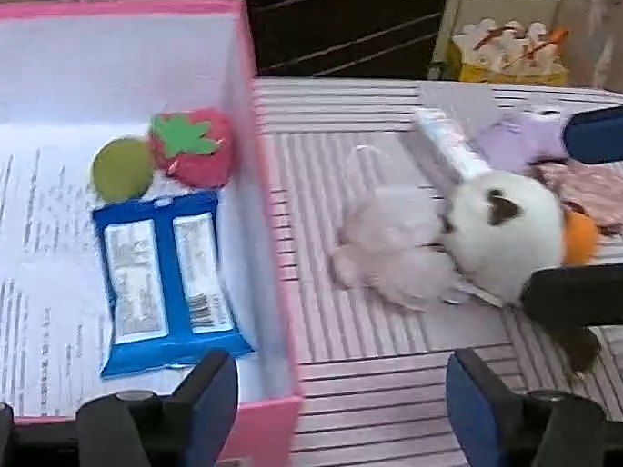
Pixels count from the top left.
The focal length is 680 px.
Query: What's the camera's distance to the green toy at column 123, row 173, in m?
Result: Depth: 0.434 meters.
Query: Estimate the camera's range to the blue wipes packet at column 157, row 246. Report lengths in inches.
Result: Looks like 16.1 inches.
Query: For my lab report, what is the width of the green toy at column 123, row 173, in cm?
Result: 4.2 centimeters
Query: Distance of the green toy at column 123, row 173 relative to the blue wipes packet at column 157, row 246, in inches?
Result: Best guess: 2.4 inches.
